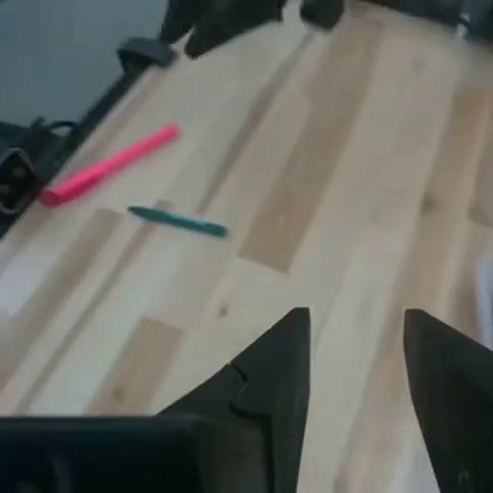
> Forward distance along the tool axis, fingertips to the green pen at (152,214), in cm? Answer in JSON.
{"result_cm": 27.5}
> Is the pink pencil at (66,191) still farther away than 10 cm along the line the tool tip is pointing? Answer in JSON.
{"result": true}
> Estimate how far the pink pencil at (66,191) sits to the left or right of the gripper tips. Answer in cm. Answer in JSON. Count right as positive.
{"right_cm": -22.7}
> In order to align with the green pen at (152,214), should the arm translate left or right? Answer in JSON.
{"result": "left"}
